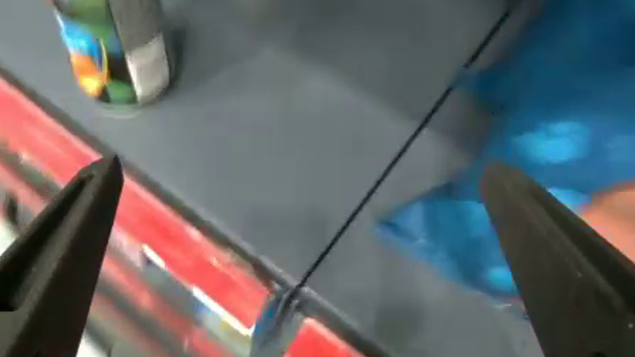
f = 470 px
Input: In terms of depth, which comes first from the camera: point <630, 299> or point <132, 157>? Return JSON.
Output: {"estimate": "point <630, 299>"}
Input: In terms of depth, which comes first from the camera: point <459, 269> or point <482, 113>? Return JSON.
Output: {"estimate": "point <459, 269>"}
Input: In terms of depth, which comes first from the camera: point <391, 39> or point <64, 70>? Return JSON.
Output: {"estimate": "point <64, 70>"}
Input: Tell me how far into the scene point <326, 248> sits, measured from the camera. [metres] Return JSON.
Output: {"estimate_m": 0.259}
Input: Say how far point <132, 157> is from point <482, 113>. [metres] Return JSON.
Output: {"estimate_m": 0.228}
